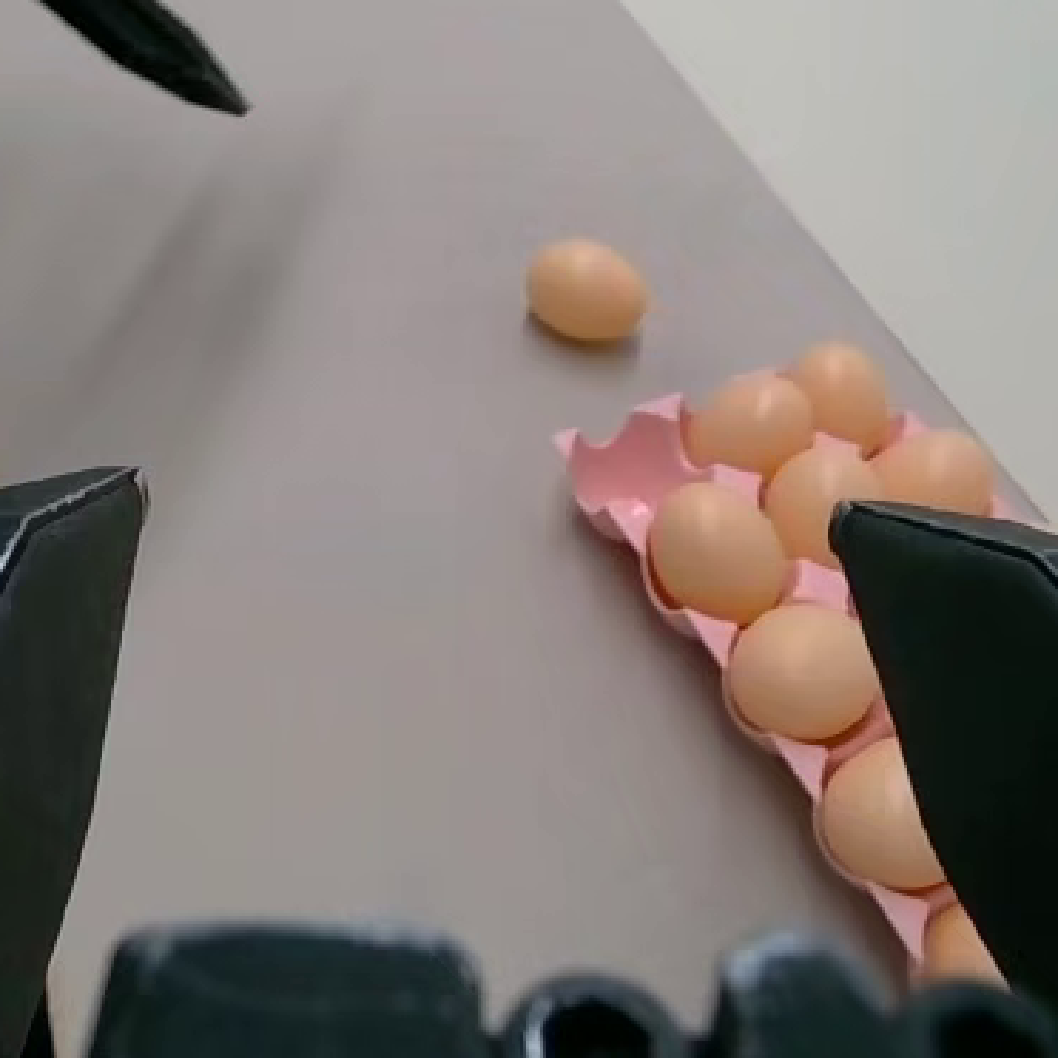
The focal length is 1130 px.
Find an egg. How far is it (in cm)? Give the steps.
Pixel: (718, 556)
Edges: (653, 528), (786, 576)
Apparent size = sqrt((786 - 653)**2 + (576 - 528)**2) = 141 px
True size ~ 4.4 cm
Distance = focal length * true size / apparent size = 1130 * 4.4 / 141 = 35.3 cm
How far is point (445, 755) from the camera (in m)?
0.335
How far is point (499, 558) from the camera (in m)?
0.387
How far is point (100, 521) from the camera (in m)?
0.090
